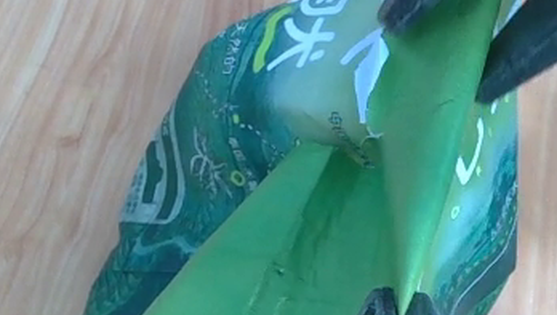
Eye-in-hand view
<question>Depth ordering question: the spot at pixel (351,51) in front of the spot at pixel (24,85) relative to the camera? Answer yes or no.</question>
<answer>Yes.</answer>
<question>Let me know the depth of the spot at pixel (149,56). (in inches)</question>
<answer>14.0 inches.</answer>
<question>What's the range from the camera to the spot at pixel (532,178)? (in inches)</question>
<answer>14.3 inches.</answer>
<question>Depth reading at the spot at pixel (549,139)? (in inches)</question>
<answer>14.7 inches.</answer>
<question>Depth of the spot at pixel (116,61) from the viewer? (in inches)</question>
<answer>13.8 inches.</answer>
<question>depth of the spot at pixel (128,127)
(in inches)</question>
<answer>13.4 inches.</answer>
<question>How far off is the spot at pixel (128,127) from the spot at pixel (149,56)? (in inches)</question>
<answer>1.5 inches.</answer>
